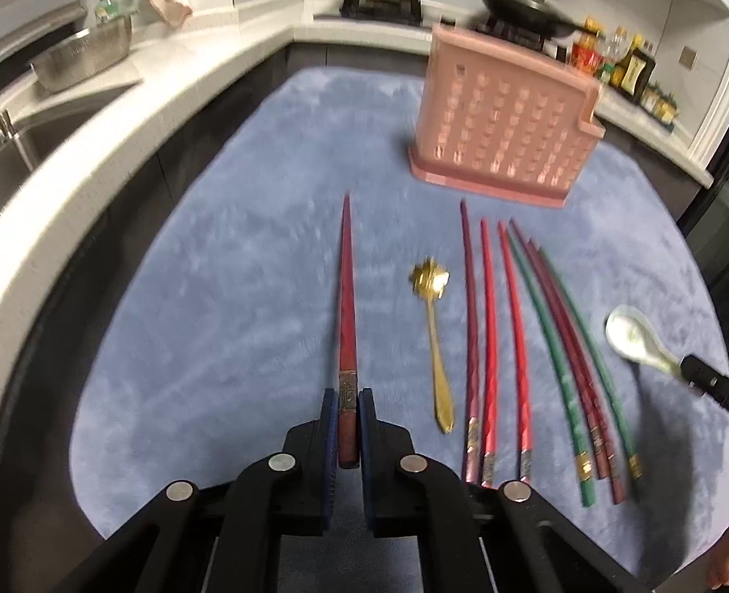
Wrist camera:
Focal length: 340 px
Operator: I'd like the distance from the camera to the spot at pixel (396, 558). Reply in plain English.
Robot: 14.3 cm, roughly.
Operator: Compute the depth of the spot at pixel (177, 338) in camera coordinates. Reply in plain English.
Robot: 20.1 cm, roughly.
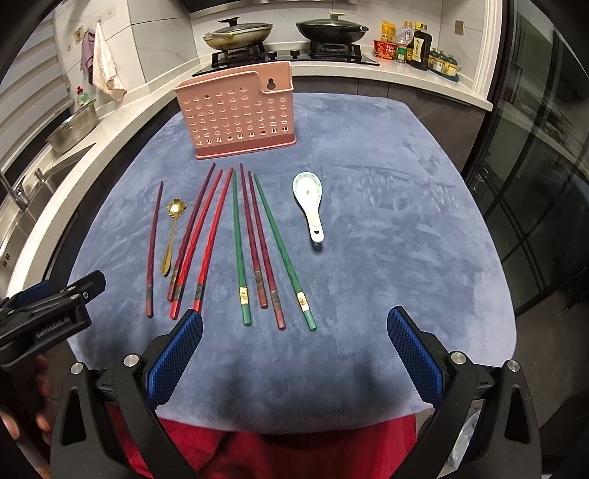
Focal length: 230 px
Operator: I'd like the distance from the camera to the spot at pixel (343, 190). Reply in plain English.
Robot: 30.7 cm, roughly.
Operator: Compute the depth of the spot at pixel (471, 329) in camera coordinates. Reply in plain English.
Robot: 18.7 cm, roughly.
